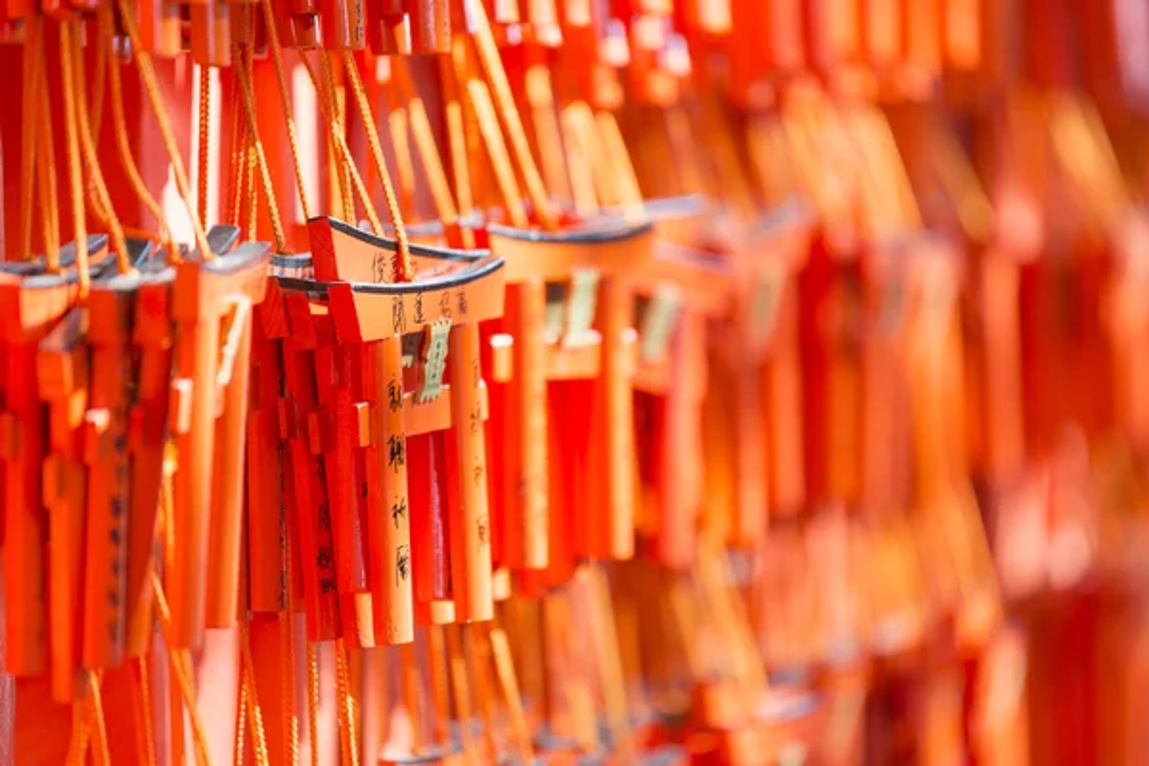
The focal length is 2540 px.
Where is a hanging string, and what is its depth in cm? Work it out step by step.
Location: (73, 159)
Opposite edges: (64, 23), (85, 295)
Apparent size = √((85 − 64)² + (295 − 23)²) = 273 px
Actual size ≈ 9.0 cm
Depth = focal length × actual size / apparent size = 2540 × 9.0 / 273 = 83.7 cm
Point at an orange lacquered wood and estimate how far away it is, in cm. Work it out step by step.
Location: (200, 437)
Opposite edges: (184, 644), (219, 257)
Apparent size = √((219 − 184)² + (644 − 257)²) = 389 px
Actual size ≈ 12.5 cm
Depth = focal length × actual size / apparent size = 2540 × 12.5 / 389 = 81.6 cm
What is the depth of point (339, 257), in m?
0.866
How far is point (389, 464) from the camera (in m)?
0.880
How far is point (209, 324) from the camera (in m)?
0.811
